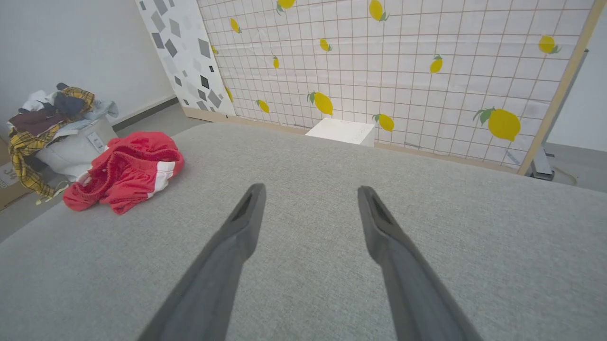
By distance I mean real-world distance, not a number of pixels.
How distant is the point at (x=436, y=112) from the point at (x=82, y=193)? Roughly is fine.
0.86 metres.
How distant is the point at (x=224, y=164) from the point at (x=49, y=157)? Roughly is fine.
1.31 metres.
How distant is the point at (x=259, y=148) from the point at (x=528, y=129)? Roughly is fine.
0.71 metres.
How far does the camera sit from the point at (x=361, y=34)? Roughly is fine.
0.72 metres.
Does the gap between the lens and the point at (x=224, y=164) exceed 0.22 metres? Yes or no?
Yes.
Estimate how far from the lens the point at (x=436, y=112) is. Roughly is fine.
0.73 metres.
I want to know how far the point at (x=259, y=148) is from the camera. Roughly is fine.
0.41 metres.
